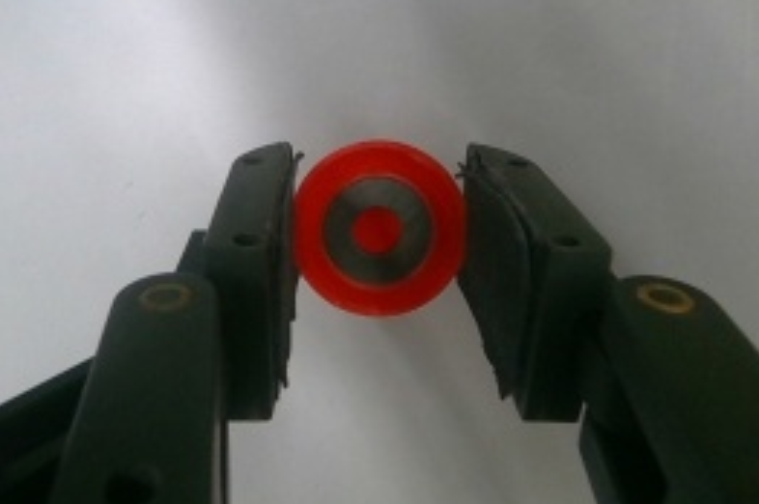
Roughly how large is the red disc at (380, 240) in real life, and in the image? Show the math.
Real size ≈ 2.5 cm
Edge pixels: (380, 143), (380, 314)
Size in the image = 314 − 143 = 171 px
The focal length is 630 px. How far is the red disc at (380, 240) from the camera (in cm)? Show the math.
Distance from the camera = focal length × real size / size in the image = 630 × 2.5 / 171 = 9.2 cm
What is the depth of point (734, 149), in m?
0.138
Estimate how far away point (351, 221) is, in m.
0.090
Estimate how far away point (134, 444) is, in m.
0.052
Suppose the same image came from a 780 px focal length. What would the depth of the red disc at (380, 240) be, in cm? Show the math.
Distance from the camera = focal length × real size / size in the image = 780 × 2.5 / 171 = 11.4 cm
